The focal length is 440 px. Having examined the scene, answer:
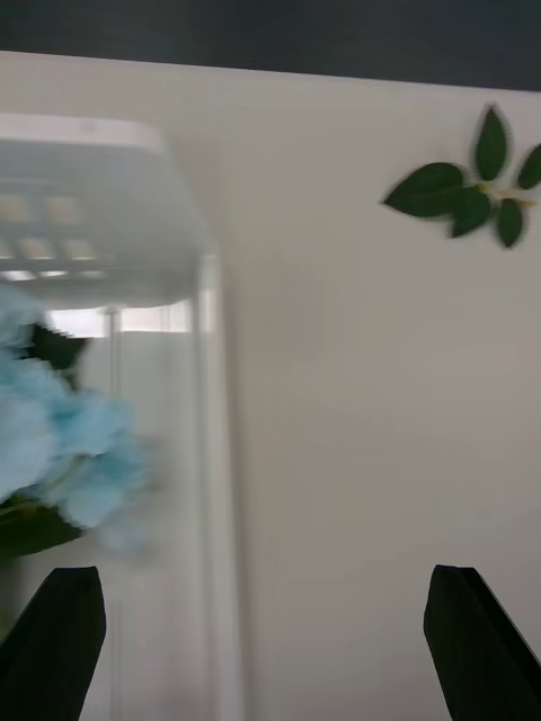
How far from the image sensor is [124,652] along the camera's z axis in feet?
0.85

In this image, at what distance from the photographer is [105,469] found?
23.3cm

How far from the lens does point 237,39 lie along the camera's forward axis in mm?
379

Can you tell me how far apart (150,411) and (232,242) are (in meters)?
0.14

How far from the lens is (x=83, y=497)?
8.82 inches

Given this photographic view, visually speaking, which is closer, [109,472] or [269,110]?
[109,472]

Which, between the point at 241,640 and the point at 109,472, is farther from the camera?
the point at 241,640

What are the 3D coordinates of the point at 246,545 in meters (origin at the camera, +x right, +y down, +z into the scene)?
(-0.014, 0.122, 0.291)

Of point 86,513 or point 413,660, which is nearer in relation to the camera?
point 86,513

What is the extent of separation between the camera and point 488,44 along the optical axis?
0.40 meters

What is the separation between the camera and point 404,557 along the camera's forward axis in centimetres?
30.7

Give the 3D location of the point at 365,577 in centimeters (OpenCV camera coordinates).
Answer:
(6.6, 14.8, 29.9)

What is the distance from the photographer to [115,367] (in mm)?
296

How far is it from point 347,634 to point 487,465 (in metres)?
0.16

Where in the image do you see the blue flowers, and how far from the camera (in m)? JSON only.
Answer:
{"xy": [55, 452], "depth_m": 0.208}

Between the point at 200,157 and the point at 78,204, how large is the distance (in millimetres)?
143

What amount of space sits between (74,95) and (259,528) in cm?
35.5

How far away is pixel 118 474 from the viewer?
0.782 feet
